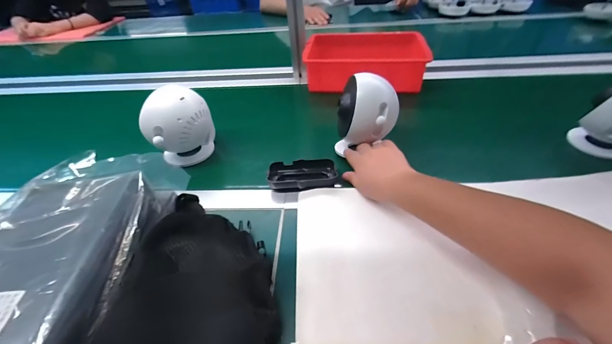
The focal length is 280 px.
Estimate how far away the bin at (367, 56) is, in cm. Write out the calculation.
Opposite edges: (302, 60), (432, 60)
True size ≈ 33.6 cm
Size in pixels = 432 - 302 = 130 px
Depth = focal length × true size / size in pixels = 280 × 33.6 / 130 = 72.4 cm
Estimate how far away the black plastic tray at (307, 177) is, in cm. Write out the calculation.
Opposite edges: (267, 177), (338, 173)
True size ≈ 11.6 cm
Size in pixels = √((338 - 267)² + (177 - 173)²) = 71 px
Depth = focal length × true size / size in pixels = 280 × 11.6 / 71 = 45.7 cm
